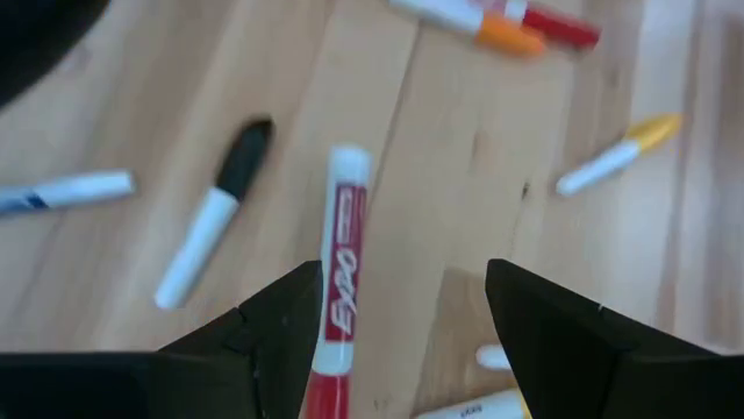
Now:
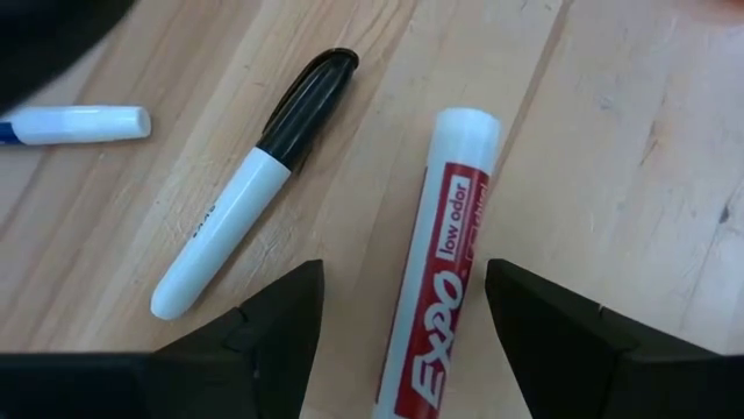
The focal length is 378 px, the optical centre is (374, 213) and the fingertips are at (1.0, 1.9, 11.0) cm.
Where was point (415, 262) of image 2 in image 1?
[325, 246]
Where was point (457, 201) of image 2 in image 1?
[346, 207]
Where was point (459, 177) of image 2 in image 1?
[345, 192]
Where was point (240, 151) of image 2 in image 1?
[203, 193]
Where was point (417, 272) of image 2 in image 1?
[327, 253]
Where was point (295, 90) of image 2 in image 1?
[236, 147]
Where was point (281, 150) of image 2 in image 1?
[232, 189]
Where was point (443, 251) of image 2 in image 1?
[341, 238]
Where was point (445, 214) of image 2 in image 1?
[340, 216]
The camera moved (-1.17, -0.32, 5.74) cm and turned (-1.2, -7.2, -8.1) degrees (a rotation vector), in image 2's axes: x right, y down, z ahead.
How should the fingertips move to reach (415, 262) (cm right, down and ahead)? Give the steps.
Same point in image 1: (325, 246)
Lens distortion: small
With the camera's turn undone = (325, 246) rotated by (1.2, 7.2, 8.1) degrees = (369, 234)
Disparity in x = 369 − 415 = -46 px
Pixels from centre = 369 − 374 = -5 px
Depth = (focal length × move right − pixels from centre × move ahead) / disparity = (378 × (-1.17) − (-5) × 5.74) / (-46) = (-442.26 − (-28.7)) / (-46) = -413.56 / (-46) = 9.0 cm
Right of the camera = (x − centre x) × depth / focal length = (415 − 374) × 9.0 / 378 = 1.0 cm
Down from the camera = (y − centre y) × depth / focal length = (262 − 213) × 9.0 / 378 = 1.2 cm
From the fingertips = (right, down, depth) − fingertips = (1.0, 1.2, 9.0) − (1.0, 1.9, 11.0) = (0.0, -0.7, -2.0) cm
If I closed now, would that point be between the fingertips? maybe
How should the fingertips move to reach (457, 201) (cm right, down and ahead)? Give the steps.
Same point in image 1: (346, 207)
Lens distortion: small
With the camera's turn undone = (346, 207) rotated by (1.2, 7.2, 8.1) degrees = (395, 199)
Disparity in x = 395 − 457 = -62 px
Pixels from centre = 395 − 374 = 21 px
Depth = (focal length × move right − pixels from centre × move ahead) / disparity = (378 × (-1.17) − 21 × 5.74) / (-62) = (-442.26 − 120.54) / (-62) = -562.8 / (-62) = 9.1 cm
Right of the camera = (x − centre x) × depth / focal length = (457 − 374) × 9.1 / 378 = 2.0 cm
Down from the camera = (y − centre y) × depth / focal length = (201 − 213) × 9.1 / 378 = -0.3 cm
From the fingertips = (right, down, depth) − fingertips = (2.0, -0.3, 9.1) − (1.0, 1.9, 11.0) = (1.0, -2.2, -1.9) cm
If I closed now, would that point be between the fingertips? no
